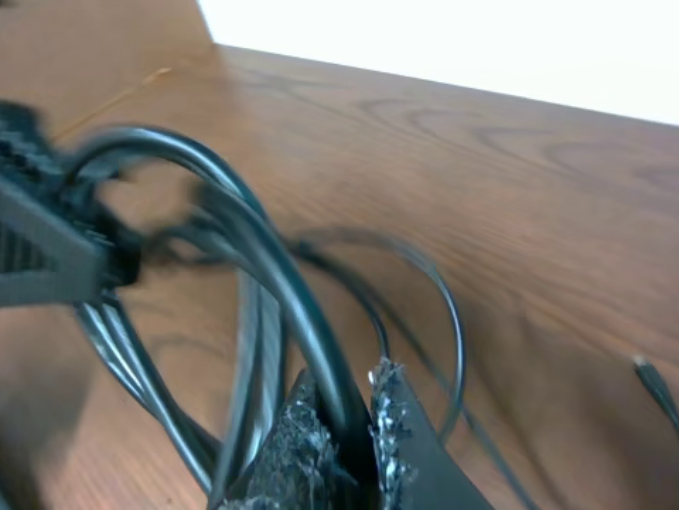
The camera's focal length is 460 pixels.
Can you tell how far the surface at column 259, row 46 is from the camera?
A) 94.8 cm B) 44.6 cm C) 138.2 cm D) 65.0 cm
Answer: A
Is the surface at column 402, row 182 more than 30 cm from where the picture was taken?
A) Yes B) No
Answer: A
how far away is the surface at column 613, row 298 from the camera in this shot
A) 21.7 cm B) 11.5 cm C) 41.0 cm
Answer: C
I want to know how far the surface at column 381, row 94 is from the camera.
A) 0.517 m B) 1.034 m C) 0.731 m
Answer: C
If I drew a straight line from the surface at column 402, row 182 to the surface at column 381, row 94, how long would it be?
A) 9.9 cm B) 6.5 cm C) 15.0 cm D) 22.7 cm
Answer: D
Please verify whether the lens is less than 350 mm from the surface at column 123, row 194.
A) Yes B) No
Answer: B
